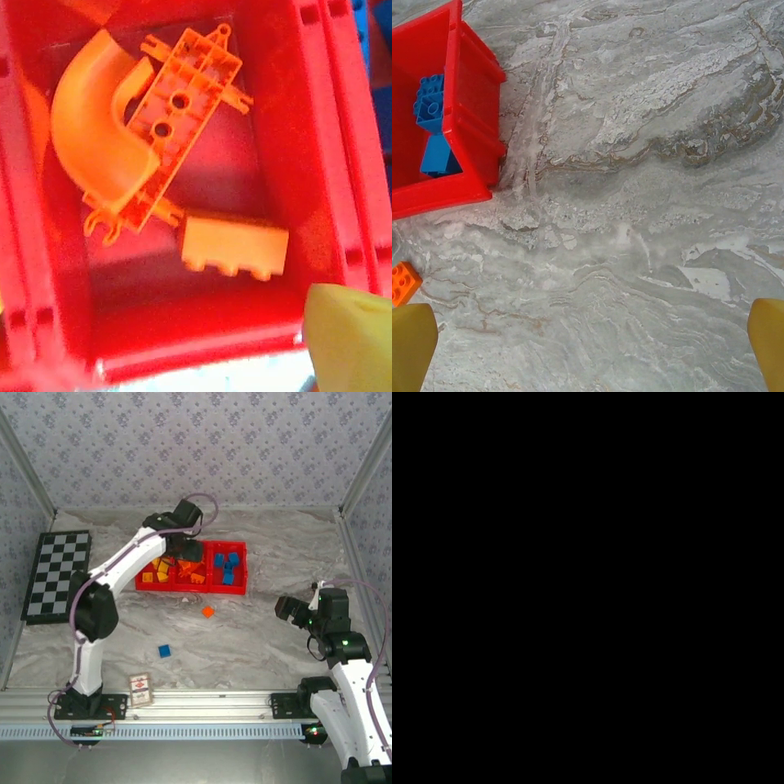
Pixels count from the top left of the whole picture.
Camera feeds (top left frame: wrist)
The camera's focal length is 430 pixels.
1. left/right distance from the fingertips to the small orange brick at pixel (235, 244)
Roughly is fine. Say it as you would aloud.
forty millimetres to the right
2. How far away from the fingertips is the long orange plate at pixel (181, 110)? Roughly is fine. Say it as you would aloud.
one hundred twenty-five millimetres
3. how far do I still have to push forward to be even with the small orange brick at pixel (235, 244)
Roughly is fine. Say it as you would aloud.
ninety-one millimetres
